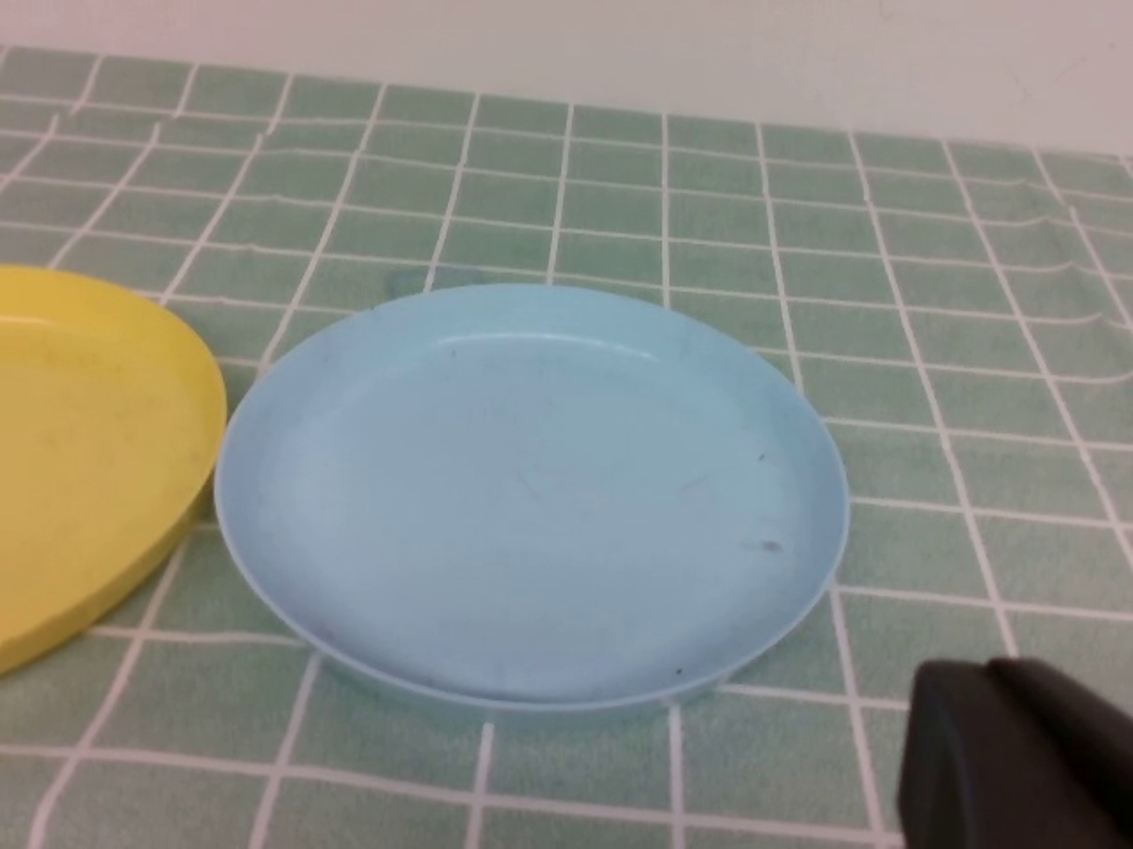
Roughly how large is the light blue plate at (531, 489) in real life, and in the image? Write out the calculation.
Physical span ≈ 19.0 cm
Edges: (215, 504), (848, 491)
Span in the image = sqrt((848 - 215)^2 + (504 - 491)^2) = 633 px
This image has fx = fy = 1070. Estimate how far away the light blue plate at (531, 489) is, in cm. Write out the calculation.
Distance from the camera = focal length * physical span / span in the image = 1070 * 19.0 / 633 = 32.1 cm
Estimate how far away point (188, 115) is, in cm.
53.2
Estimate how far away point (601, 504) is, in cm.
33.9
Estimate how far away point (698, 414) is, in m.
0.376
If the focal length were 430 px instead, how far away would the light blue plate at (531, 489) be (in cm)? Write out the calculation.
Distance from the camera = focal length * physical span / span in the image = 430 * 19.0 / 633 = 12.9 cm
